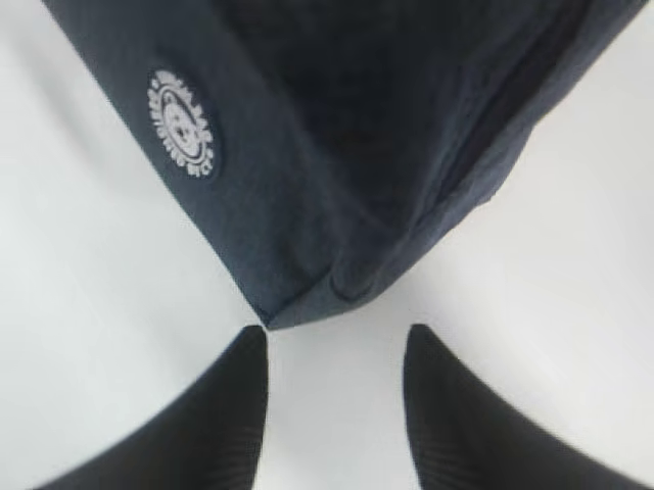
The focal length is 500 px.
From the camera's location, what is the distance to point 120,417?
0.671 ft

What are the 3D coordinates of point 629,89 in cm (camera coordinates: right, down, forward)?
(14.4, -6.7, 24.2)

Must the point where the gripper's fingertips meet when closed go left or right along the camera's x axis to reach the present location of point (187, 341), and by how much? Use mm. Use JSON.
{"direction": "left", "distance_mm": 61}

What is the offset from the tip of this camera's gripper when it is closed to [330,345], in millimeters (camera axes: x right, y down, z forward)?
(-1, 14, 93)

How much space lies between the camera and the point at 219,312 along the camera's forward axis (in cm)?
21.4

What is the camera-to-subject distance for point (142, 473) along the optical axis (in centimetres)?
6.4

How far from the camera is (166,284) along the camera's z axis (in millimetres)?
216

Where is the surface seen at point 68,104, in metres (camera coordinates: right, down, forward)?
(-0.119, -0.057, 0.233)

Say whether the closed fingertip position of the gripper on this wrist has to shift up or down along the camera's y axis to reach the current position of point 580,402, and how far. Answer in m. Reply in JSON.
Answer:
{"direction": "down", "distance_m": 0.037}

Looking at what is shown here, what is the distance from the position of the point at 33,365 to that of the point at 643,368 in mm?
254

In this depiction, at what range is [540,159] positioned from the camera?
9.18 inches

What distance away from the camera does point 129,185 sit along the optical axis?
0.225 meters

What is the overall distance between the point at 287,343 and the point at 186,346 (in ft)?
0.138

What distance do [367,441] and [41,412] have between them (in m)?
0.132

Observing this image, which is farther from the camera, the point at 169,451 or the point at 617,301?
the point at 617,301

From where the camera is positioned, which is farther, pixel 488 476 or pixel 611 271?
pixel 611 271

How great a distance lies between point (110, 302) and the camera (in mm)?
214

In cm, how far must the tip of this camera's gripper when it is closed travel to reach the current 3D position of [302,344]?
9.5

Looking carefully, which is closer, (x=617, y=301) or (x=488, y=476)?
(x=488, y=476)

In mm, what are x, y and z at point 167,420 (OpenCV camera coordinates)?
(-25, 30, 79)

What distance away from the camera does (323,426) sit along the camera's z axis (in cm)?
20.6

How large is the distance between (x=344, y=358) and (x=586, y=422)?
0.337 feet

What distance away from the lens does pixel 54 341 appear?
21.0 centimetres

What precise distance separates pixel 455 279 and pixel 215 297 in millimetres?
104

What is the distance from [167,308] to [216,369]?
0.128 metres
